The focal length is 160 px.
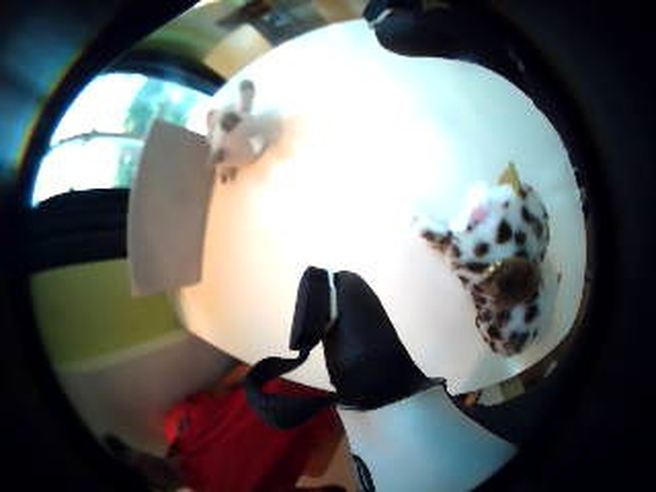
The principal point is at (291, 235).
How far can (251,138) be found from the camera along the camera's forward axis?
19.8 centimetres

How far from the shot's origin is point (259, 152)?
0.221 meters
